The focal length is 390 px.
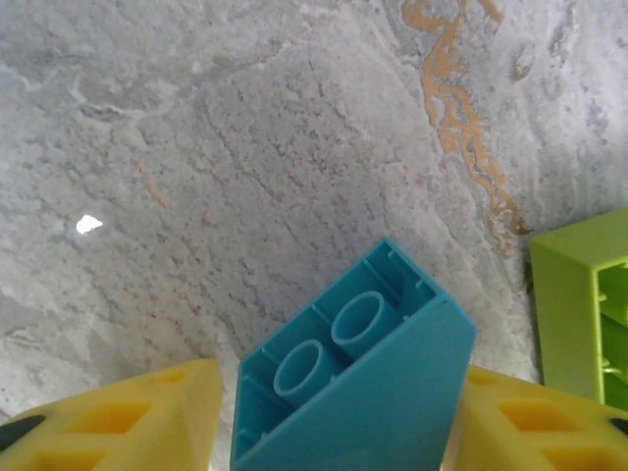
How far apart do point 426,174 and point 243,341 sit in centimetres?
5.8

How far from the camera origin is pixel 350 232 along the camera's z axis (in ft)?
0.29

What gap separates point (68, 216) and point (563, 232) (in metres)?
0.11

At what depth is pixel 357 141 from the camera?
8.3 centimetres

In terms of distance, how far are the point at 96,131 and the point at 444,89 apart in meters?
0.07

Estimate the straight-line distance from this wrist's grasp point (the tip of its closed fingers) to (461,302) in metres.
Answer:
0.04

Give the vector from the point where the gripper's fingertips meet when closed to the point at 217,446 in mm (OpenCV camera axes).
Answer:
(-28, 21, 9)

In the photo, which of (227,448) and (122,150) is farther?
(227,448)

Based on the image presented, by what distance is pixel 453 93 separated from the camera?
3.24 inches

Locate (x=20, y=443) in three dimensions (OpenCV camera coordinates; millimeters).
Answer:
(-44, 31, 57)

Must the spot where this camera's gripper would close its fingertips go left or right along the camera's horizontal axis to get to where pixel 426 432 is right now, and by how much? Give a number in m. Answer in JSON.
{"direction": "right", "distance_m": 0.018}

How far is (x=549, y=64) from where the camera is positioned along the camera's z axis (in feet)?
0.27

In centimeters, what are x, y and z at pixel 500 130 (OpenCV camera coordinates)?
(4.1, -2.4, 8.6)

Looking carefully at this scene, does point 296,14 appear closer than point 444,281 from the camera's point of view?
Yes

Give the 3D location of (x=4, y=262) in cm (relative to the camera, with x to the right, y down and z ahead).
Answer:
(-6.7, 0.6, 8.1)

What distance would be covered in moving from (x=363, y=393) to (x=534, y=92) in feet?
0.24

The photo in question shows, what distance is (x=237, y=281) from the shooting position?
0.290 ft

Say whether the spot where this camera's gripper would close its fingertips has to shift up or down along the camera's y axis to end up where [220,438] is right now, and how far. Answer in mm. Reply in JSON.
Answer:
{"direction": "down", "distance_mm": 18}

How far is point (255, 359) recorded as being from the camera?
3.45 inches

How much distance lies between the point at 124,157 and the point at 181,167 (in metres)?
0.01

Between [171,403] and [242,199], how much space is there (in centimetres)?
4.2

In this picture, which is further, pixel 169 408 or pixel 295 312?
pixel 295 312

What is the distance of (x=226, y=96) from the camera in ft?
0.25

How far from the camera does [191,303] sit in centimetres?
8.9

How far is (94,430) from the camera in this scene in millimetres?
67
